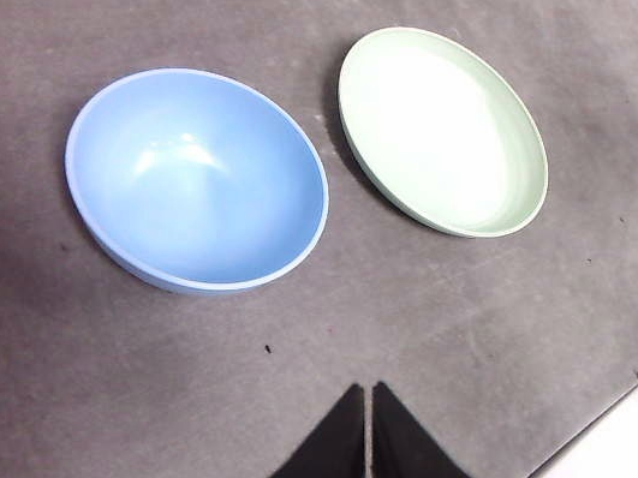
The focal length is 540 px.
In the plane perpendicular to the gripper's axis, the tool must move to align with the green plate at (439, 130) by 5.9 cm to the right and 1.8 cm up.
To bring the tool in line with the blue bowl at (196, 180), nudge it left.
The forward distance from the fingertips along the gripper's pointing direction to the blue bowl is 23.2 cm.
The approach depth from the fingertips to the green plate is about 37.9 cm.
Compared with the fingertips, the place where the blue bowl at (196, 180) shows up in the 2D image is higher.
